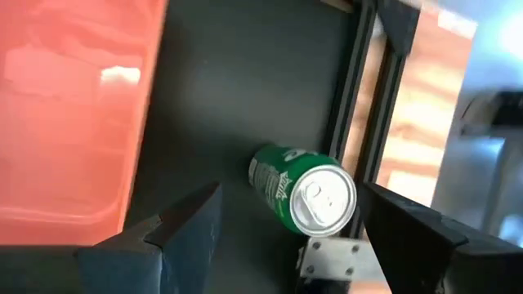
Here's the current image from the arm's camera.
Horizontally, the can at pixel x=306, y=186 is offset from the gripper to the right.
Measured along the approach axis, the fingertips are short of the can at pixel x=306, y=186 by 6.7 centimetres.
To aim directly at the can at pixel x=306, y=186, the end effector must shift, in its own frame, down.
